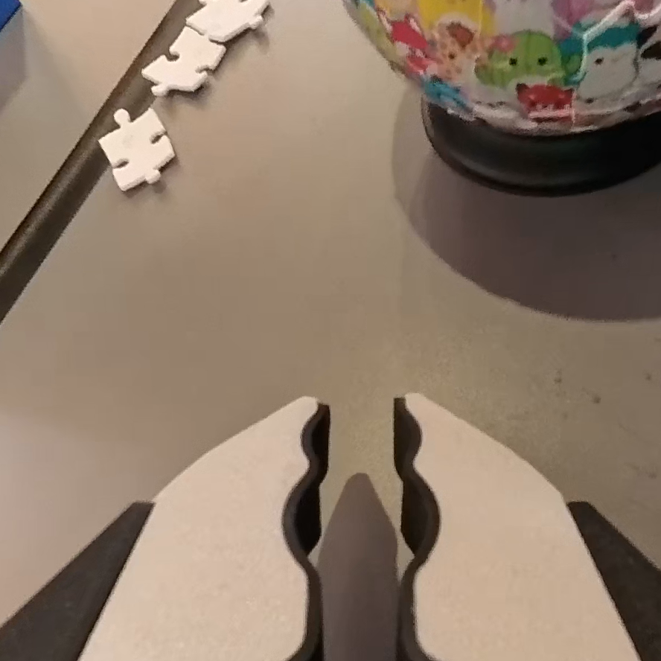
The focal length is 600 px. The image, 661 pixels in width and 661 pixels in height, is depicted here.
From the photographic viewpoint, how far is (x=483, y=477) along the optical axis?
9.5cm

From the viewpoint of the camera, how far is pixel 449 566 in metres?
0.077

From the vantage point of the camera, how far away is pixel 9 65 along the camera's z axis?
0.310m

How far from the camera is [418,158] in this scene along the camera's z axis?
21.3 centimetres

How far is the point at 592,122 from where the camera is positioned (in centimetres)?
14.7

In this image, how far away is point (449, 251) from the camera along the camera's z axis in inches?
7.47

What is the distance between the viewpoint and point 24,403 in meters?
0.207

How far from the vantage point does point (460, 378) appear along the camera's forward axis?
16.6 cm

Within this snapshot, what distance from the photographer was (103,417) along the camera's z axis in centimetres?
19.4
